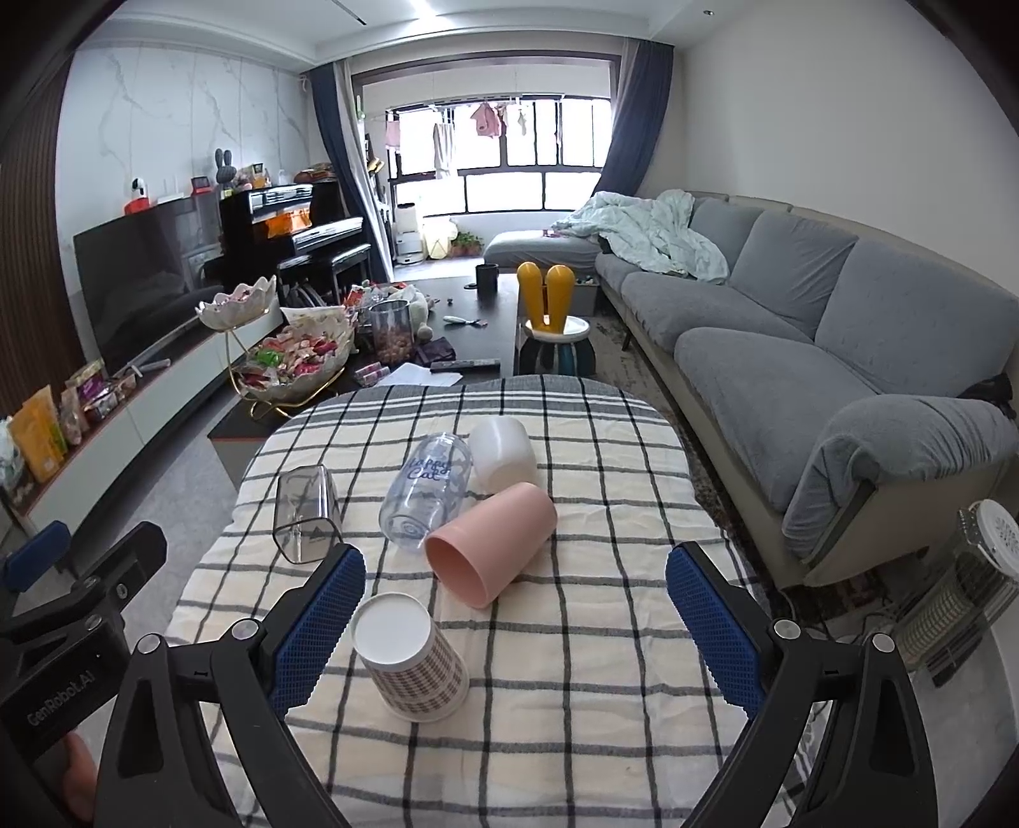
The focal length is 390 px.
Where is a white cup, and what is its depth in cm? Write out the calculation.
Pixel: (502, 452)
Edge pixels: (472, 457), (533, 448)
Size in the image = sqrt((533 - 472)^2 + (457 - 448)^2) = 62 px
True size: about 6.6 cm
Distance from the camera = focal length * true size / size in the image = 390 * 6.6 / 62 = 41.5 cm
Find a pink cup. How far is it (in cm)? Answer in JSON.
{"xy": [493, 542], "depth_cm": 30.6}
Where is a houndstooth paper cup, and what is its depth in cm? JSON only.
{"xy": [411, 663], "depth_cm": 19.5}
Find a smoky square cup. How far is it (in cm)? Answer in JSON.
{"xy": [306, 513], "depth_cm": 33.8}
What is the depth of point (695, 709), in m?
0.23
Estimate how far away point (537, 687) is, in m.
0.26
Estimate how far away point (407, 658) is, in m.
0.19
